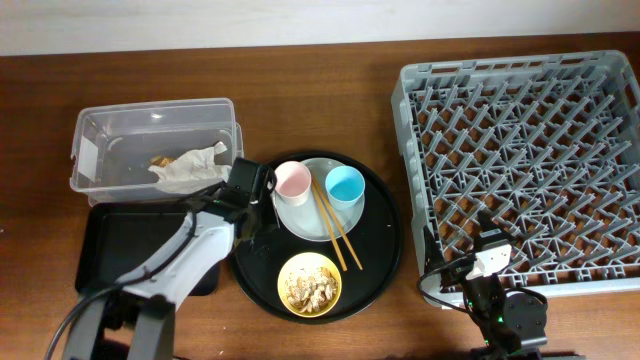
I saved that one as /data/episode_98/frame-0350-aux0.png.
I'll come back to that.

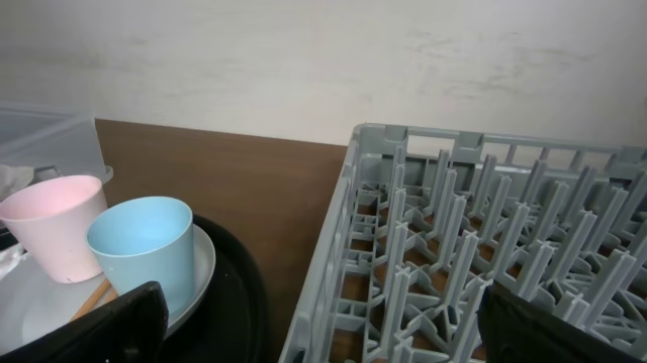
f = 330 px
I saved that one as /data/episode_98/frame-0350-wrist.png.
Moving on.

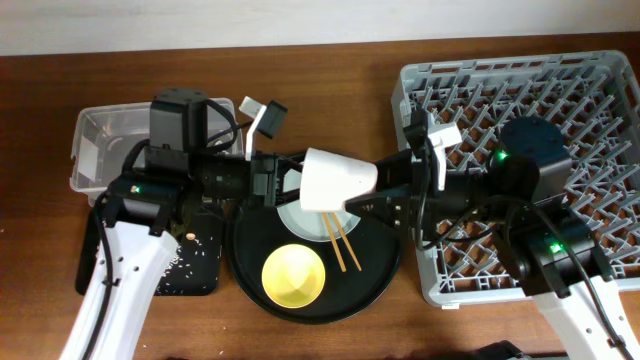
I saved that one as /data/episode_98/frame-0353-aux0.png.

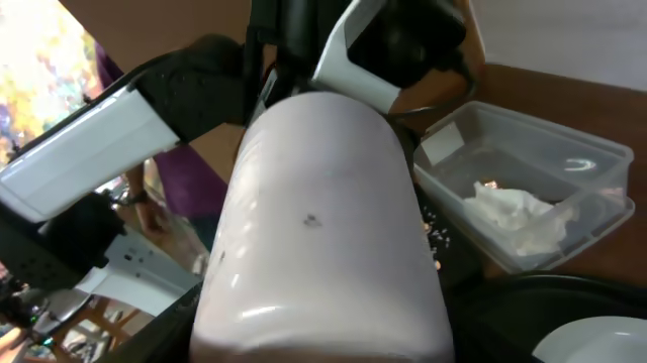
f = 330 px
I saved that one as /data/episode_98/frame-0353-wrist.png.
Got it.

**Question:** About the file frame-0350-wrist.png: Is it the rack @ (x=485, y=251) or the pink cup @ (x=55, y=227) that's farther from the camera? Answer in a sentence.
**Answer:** The rack is the more distant one.

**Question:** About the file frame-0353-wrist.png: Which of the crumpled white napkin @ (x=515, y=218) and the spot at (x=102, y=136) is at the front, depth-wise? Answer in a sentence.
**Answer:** It's the spot at (x=102, y=136).

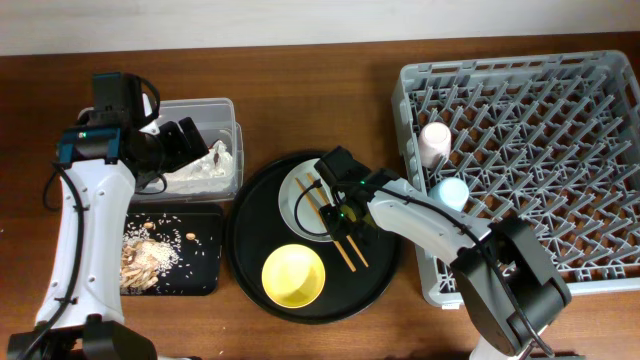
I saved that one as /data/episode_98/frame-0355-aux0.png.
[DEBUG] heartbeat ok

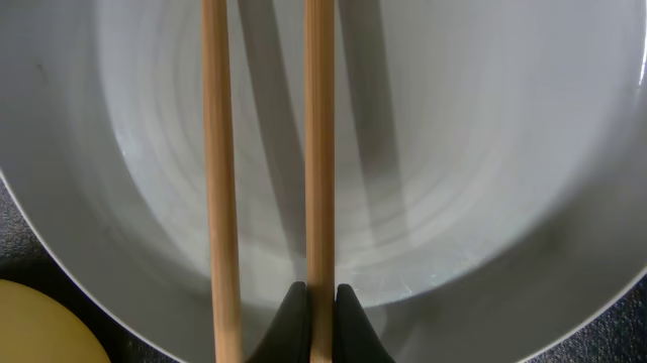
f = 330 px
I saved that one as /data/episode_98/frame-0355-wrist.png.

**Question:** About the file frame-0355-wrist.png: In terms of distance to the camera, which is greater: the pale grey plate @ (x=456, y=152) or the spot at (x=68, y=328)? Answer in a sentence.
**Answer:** The spot at (x=68, y=328) is more distant.

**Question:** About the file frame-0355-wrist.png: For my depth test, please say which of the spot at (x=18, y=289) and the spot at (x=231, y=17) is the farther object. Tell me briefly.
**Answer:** The spot at (x=18, y=289).

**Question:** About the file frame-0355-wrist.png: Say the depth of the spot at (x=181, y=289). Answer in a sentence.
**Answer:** That's 0.113 meters.

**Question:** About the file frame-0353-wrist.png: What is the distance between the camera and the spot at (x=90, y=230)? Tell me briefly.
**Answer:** 0.348 meters, roughly.

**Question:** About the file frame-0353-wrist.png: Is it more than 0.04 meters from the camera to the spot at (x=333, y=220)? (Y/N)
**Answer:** Y.

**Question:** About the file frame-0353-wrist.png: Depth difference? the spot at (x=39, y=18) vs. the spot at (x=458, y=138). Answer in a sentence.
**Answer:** It's 1.169 meters deeper.

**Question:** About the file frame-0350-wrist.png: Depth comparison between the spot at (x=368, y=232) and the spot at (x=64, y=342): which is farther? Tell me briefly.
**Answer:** the spot at (x=368, y=232)

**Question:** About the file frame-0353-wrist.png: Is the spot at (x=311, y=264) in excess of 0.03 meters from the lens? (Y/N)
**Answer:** Y.

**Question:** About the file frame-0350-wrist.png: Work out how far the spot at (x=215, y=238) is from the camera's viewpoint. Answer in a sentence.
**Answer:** It's 0.357 meters away.

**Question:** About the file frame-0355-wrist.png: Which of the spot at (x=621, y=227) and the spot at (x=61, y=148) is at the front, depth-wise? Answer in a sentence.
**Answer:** That would be the spot at (x=621, y=227).

